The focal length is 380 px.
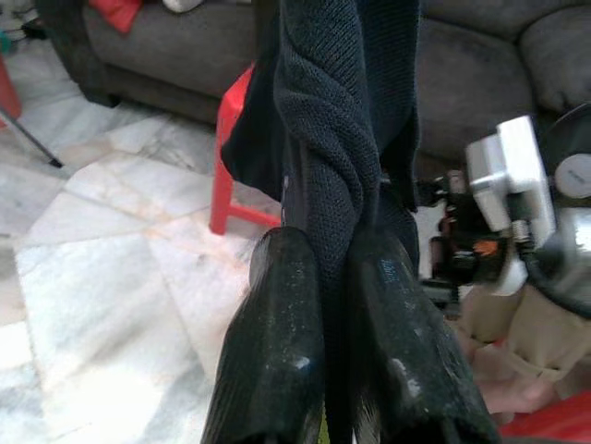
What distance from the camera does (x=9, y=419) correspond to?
0.728 m

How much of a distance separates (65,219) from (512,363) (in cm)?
114.0

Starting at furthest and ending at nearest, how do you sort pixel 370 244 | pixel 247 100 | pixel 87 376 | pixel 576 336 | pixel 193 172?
pixel 193 172, pixel 87 376, pixel 576 336, pixel 247 100, pixel 370 244

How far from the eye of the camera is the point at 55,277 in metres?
0.926

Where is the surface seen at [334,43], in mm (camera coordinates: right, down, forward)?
(8, -41, 87)

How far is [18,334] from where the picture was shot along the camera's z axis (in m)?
0.832

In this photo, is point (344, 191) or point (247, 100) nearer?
point (344, 191)

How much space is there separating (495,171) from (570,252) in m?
0.085

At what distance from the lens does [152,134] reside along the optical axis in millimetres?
1313

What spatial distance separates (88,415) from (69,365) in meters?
0.120

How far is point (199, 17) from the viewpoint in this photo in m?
1.091

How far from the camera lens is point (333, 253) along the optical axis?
7.8 centimetres

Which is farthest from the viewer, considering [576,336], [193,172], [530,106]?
[193,172]

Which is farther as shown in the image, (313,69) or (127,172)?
(127,172)

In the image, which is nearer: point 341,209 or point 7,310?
point 341,209

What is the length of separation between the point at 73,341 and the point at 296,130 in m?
0.947

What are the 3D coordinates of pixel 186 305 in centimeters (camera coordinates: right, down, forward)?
(-27.5, 20.9, 91.5)

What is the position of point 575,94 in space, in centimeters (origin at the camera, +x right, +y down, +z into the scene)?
(64.2, -29.1, 86.9)

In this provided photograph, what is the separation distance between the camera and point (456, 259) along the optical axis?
0.237 metres

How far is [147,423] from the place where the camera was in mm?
745

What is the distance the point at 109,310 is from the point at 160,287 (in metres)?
0.124

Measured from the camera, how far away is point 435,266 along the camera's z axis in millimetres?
252

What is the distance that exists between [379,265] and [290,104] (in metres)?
0.045
